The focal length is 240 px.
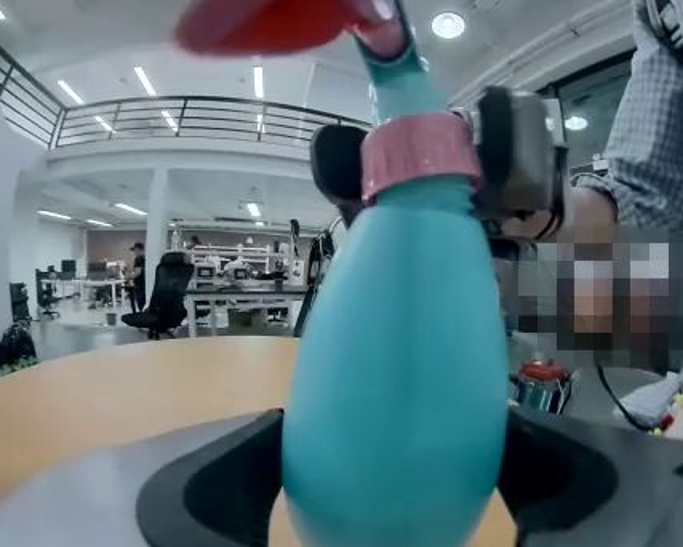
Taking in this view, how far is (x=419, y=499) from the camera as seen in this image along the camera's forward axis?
0.046 m

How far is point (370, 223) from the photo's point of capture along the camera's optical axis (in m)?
0.071

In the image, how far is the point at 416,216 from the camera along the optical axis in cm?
6.7

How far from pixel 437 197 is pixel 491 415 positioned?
0.066 m

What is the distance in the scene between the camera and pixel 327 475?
0.177 ft

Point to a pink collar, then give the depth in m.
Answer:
(418, 152), 0.067 m

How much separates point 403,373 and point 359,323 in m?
0.017

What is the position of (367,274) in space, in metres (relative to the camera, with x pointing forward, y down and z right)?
(0.065, 0.000, 0.007)

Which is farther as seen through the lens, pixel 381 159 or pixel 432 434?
pixel 381 159

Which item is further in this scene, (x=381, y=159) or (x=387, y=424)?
(x=381, y=159)

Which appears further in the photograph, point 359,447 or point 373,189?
point 373,189

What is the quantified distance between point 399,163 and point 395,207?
0.045ft

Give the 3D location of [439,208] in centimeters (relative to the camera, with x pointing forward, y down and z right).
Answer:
(6.7, -2.0, 2.8)

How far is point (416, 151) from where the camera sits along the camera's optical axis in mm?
67

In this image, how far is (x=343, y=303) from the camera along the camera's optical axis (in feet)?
0.212

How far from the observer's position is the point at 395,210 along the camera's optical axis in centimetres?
6.9

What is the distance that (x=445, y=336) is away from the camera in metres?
0.056

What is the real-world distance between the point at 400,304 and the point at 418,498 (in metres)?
0.053
